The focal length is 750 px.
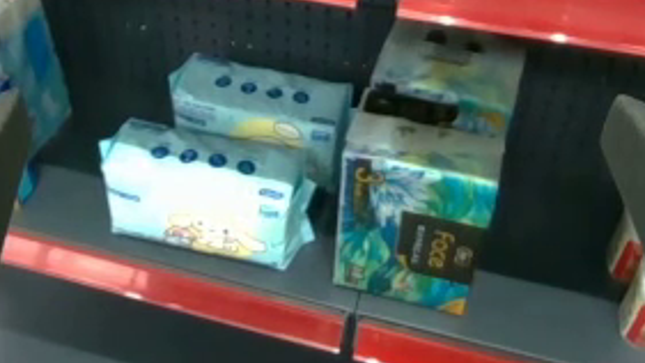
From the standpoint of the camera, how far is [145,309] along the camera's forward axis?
1.162m

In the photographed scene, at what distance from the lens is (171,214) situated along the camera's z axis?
2.482ft

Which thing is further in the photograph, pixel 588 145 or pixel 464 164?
pixel 588 145

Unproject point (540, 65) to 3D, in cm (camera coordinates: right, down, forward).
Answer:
(23.1, -12.3, 80.4)

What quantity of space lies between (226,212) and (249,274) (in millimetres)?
71

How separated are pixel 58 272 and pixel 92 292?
40.4cm

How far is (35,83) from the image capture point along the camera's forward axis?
83.2 cm

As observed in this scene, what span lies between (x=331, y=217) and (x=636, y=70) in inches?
13.87

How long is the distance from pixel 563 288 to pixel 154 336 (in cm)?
61.3

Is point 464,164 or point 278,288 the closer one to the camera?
point 464,164

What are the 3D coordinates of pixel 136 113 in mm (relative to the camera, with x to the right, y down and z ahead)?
(-238, -88, 951)

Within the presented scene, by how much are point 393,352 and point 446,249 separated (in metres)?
0.125

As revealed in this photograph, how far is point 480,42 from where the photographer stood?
76.3 cm

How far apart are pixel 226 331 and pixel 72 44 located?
0.487m

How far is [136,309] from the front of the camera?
116.1 centimetres

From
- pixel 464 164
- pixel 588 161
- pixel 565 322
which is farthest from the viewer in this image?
pixel 588 161

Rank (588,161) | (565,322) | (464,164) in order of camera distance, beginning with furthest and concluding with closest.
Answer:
(588,161)
(565,322)
(464,164)

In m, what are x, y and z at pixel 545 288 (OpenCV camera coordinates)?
(0.229, 0.109, 0.789)

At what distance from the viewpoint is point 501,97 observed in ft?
2.281

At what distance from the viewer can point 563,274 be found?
31.69 inches

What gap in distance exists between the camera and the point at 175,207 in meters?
0.750

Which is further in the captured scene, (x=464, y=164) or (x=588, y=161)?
(x=588, y=161)

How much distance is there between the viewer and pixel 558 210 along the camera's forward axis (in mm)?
861
